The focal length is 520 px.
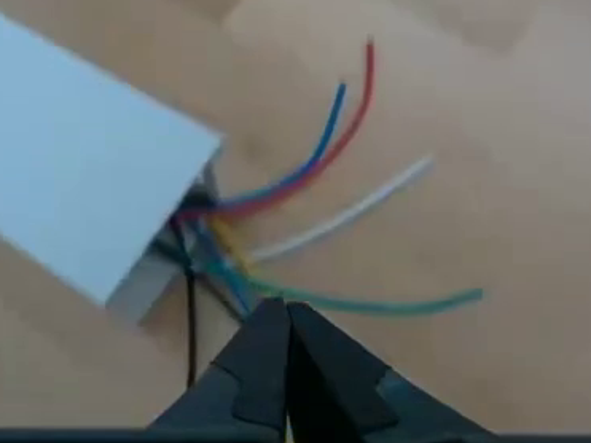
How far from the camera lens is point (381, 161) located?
0.190 m

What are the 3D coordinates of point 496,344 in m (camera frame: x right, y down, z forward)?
(0.061, 0.038, 0.165)

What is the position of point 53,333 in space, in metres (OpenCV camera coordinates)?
(-0.084, 0.039, 0.170)

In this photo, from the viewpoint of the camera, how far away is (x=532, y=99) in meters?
0.196

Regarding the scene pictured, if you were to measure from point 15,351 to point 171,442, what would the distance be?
0.164m

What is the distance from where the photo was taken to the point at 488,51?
20.5cm

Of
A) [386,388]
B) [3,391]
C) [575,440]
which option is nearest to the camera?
[575,440]

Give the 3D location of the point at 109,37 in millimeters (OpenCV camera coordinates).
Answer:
(-82, -81, 219)

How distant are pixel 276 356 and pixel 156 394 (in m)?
0.100

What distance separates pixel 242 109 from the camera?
201mm

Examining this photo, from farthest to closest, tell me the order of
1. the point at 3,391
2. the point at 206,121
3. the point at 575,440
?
the point at 206,121
the point at 3,391
the point at 575,440

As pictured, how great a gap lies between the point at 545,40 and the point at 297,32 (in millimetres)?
94

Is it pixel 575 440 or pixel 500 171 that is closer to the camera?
pixel 575 440

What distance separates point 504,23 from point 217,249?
14.1 cm

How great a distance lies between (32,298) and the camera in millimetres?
175

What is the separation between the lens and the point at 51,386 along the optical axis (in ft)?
0.536

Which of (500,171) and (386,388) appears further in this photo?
(500,171)

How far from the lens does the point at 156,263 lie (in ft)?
0.587

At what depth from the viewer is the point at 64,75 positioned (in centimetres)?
14.7

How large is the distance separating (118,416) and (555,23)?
8.37 inches

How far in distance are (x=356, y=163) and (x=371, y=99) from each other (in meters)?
0.028

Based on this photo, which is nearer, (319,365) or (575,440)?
(575,440)

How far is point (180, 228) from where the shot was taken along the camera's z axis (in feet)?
0.602
